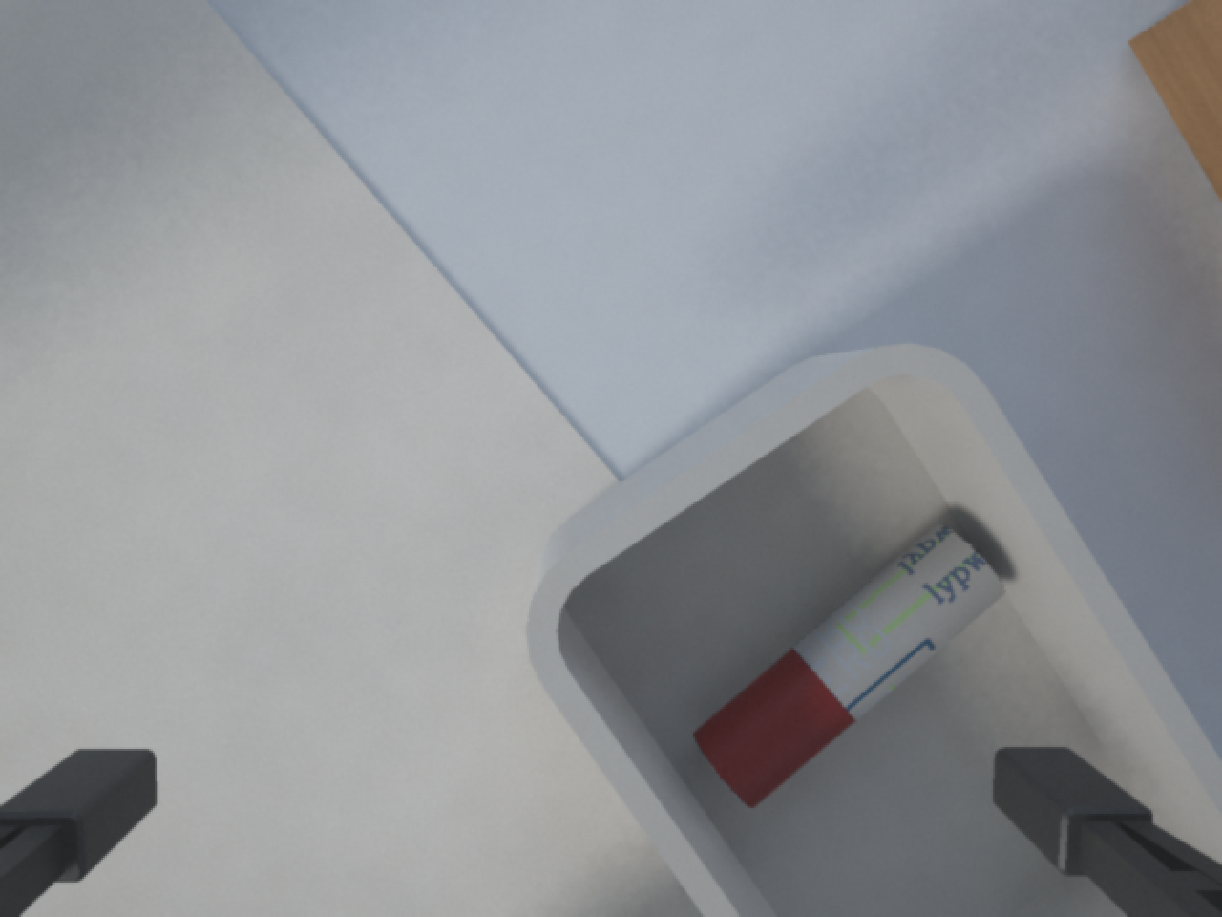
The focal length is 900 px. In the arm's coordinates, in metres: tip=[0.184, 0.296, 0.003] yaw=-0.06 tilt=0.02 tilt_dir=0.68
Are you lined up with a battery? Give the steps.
Battery: pixel (848, 663)
Where the gripper would land: (578, 691)
Offset right in the image ~ 0.051 m
Offset up in the image ~ -0.001 m
Image right, in the arm's axes = (cos(yaw), sin(yaw)) = (cos(-0.06), sin(-0.06)) = (0.998, -0.060)
Image up, in the arm's axes = (-sin(yaw), cos(yaw)) = (0.060, 0.998)
Move = offset right * image right + offset up * image up = 0.051 * (0.998, -0.060) + (-0.001) * (0.060, 0.998) = (0.051, -0.004) m
New position = tip + move = (0.184, 0.296) + (0.051, -0.004) = (0.235, 0.292) m
Distance to move = sqrt(0.051**2 + (-0.004)**2) = 0.051 m
Lined up (within 0.02 m)? 0.051 >= 0.02, so no
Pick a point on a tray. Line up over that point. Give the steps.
Tray: pixel (793, 570)
Where the gripper would land: (578, 691)
Offset right in the image ~ 0.044 m
Offset up in the image ~ 0.014 m
Image right, in the arm's axes = (cos(yaw), sin(yaw)) = (cos(-0.06), sin(-0.06)) = (0.998, -0.060)
Image up, in the arm's axes = (-sin(yaw), cos(yaw)) = (0.060, 0.998)
Move = offset right * image right + offset up * image up = 0.044 * (0.998, -0.060) + 0.014 * (0.060, 0.998) = (0.045, 0.011) m
New position = tip + move = (0.184, 0.296) + (0.045, 0.011) = (0.229, 0.307) m
Distance to move = sqrt(0.045**2 + 0.011**2) = 0.046 m
Lined up to begin with (within 0.02 m)? 0.046 >= 0.02, so no
